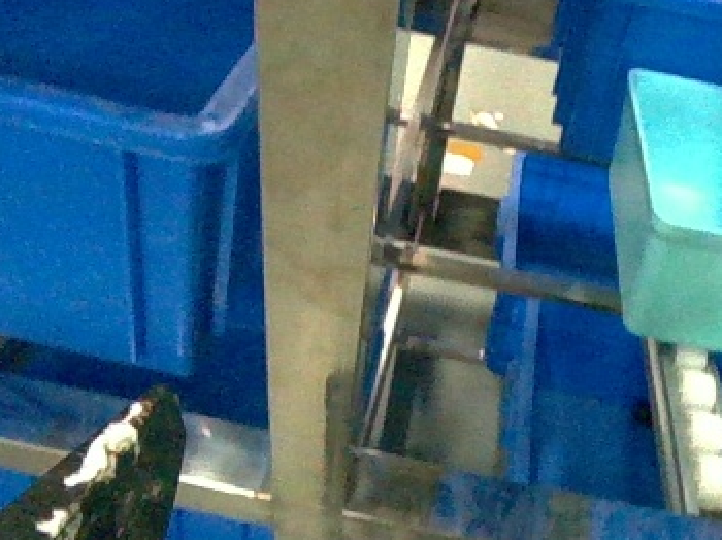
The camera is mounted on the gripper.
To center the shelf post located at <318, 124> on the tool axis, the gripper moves 2 in left and 1 in down.
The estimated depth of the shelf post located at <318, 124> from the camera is 9 in.
